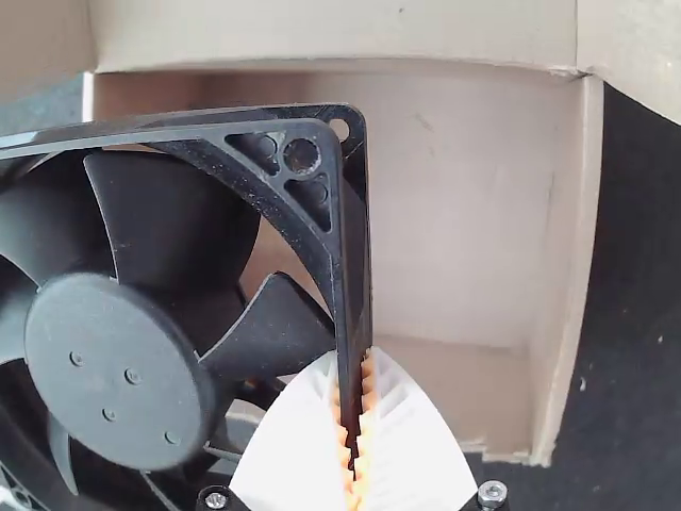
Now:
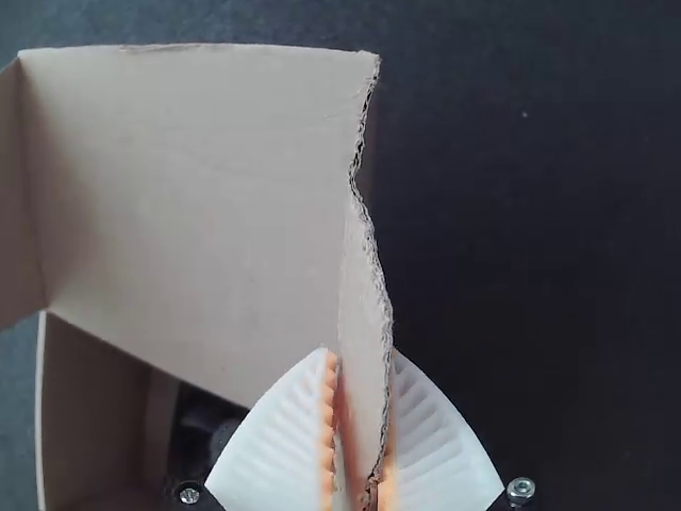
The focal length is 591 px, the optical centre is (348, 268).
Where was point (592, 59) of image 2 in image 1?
out of view
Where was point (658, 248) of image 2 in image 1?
out of view
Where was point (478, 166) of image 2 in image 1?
out of view
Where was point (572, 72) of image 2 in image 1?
out of view
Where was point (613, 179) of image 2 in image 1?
out of view
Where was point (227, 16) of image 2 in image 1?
out of view
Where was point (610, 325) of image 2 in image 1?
out of view
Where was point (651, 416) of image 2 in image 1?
out of view
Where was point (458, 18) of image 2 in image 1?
out of view
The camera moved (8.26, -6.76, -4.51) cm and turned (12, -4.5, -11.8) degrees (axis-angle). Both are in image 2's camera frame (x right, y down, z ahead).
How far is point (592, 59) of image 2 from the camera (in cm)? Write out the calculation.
Match in image 1: out of view, so can't triangulate
Depth ≈ 24.1 cm
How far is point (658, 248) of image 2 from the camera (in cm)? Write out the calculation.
Match in image 1: out of view, so can't triangulate
Depth ≈ 23.1 cm
